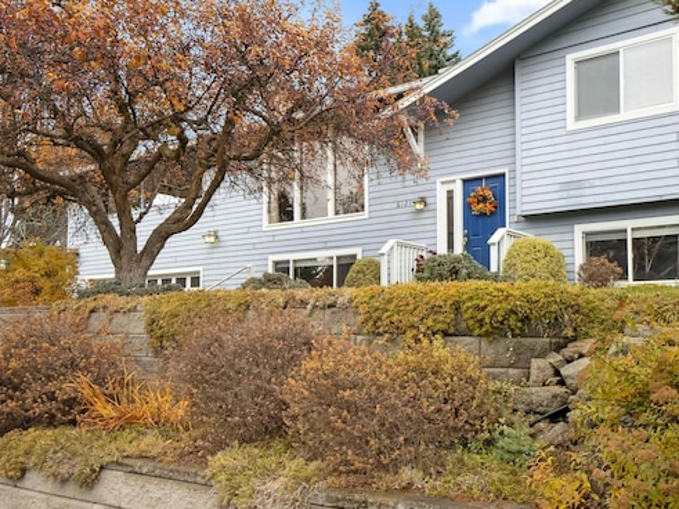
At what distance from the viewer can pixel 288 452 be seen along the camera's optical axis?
4.31 metres

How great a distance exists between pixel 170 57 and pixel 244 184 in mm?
4586

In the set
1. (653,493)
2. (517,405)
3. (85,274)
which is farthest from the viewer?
(85,274)

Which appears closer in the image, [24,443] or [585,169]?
[24,443]

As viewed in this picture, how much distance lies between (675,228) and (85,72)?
8117 mm

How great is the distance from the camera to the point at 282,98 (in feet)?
30.8

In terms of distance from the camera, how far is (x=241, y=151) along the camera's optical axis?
10.6 meters

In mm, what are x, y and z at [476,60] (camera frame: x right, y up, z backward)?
(2195, 3111, -11112)

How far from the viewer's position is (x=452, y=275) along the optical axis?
7549 millimetres

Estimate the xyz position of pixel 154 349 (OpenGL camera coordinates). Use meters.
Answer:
(-2.04, -1.04, -7.75)

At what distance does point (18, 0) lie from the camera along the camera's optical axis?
857cm

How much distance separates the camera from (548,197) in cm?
1064

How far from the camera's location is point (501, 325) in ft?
17.9

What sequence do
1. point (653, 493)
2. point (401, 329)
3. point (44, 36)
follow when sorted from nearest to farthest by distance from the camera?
point (653, 493) < point (401, 329) < point (44, 36)

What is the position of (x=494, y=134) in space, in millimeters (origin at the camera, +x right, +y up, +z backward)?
(2618, 2020, -11687)

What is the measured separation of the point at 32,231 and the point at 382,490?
16.0m

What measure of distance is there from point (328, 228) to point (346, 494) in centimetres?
1030

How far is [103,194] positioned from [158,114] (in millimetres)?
3450

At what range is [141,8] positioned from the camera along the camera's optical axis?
870 cm

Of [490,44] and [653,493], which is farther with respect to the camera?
[490,44]

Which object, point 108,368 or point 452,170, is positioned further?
point 452,170

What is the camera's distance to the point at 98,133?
11.3 meters

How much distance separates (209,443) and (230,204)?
11.4 meters
